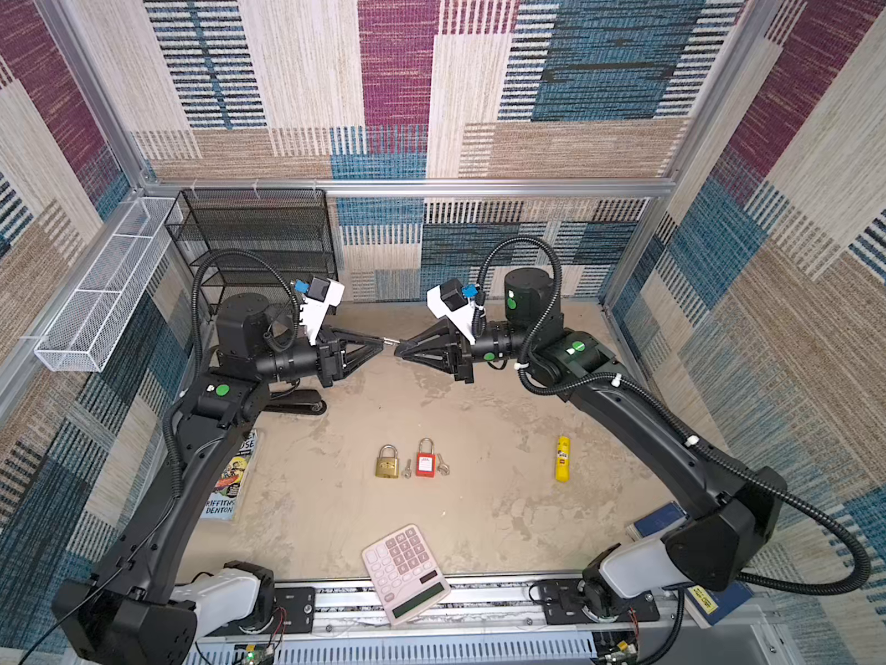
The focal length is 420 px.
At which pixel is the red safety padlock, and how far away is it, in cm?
(425, 459), 90.5 cm
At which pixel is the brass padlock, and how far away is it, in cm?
(386, 466), 90.2 cm
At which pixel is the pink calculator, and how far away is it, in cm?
(407, 581), 75.7 cm
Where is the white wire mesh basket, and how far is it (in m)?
(128, 260), 0.855 m
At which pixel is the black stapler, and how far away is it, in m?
(318, 407), 1.001 m
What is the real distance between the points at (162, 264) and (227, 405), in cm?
53.4
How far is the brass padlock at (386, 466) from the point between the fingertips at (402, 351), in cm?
36.9
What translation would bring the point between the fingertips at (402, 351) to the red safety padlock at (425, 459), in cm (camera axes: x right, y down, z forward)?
5.6, 23.6, 27.1
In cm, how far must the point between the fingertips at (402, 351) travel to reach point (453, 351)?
8.2
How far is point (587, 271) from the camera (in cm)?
122.2
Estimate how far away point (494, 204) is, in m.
1.052
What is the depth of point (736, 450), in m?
0.821
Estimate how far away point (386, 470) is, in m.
0.907
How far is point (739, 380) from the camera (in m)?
0.812
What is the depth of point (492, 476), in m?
0.907
